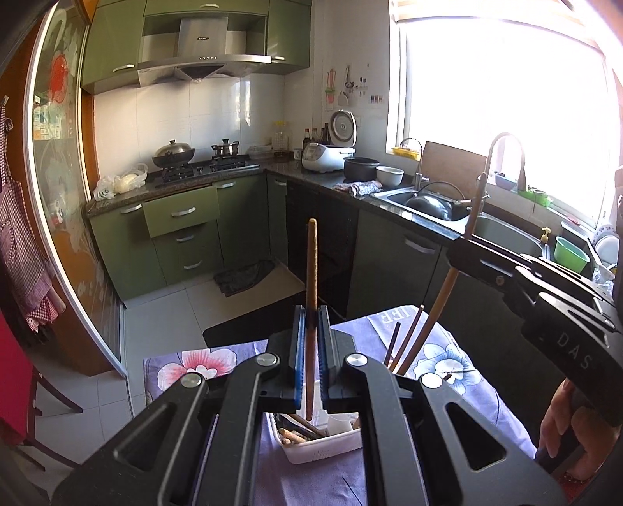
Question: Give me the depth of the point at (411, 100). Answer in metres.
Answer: About 1.212 m from the camera.

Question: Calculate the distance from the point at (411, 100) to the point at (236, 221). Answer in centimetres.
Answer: Approximately 146.4 cm.

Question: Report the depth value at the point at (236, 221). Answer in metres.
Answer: 1.633 m or so.

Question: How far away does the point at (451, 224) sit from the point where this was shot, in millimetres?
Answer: 766 mm from the camera.

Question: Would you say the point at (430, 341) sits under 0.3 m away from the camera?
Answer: No.

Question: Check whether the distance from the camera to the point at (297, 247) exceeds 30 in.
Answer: Yes.

